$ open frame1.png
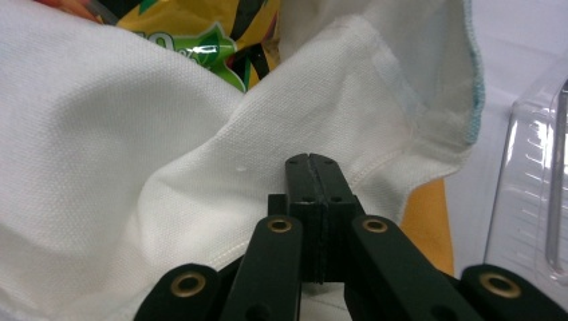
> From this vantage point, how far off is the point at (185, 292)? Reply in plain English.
The photo places the point at (185, 292) at a depth of 5.4 centimeters.
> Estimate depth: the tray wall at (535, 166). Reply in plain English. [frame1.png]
From where the picture was taken, the tray wall at (535, 166) is about 13.6 centimeters away.
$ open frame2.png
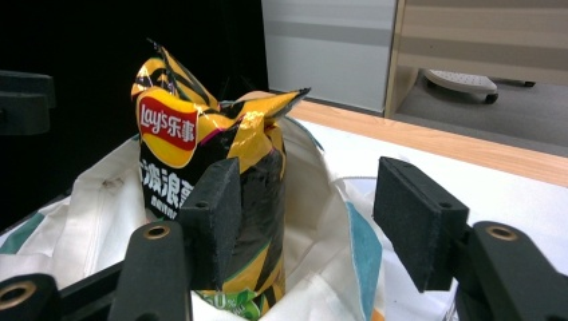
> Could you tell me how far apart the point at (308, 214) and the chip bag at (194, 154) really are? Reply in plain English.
A straight line from the point at (308, 214) to the chip bag at (194, 154) would be 14.0 centimeters long.
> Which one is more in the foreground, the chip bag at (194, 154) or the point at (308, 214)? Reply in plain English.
Between the point at (308, 214) and the chip bag at (194, 154), the nearer to the camera turns out to be the chip bag at (194, 154).
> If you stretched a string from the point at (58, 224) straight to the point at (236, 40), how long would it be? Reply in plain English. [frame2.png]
distance from the point at (58, 224) to the point at (236, 40) is roughly 132.0 centimeters
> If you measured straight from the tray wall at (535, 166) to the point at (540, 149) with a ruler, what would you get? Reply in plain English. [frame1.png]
The straight-line distance between the tray wall at (535, 166) and the point at (540, 149) is 1.3 centimeters.
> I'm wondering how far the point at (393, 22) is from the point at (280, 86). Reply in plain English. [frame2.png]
From the point at (280, 86) to the point at (393, 22) it is 71.5 centimeters.
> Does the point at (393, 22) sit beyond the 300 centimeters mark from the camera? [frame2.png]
no
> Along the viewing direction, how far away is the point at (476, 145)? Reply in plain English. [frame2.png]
Along the camera's viewing axis, the point at (476, 145) is 41.9 centimeters out.
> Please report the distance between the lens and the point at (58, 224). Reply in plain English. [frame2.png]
The photo places the point at (58, 224) at a depth of 31.6 centimeters.
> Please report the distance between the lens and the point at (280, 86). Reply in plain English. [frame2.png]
From where the picture was taken, the point at (280, 86) is about 174.9 centimeters away.
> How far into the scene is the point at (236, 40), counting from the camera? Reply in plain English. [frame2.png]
The range from the camera to the point at (236, 40) is 145.4 centimeters.
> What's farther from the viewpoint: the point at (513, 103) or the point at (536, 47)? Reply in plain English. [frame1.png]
Depth comparison of the point at (513, 103) and the point at (536, 47): the farther is the point at (536, 47).
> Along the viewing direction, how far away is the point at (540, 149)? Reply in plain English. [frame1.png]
The depth of the point at (540, 149) is 14.2 centimeters.
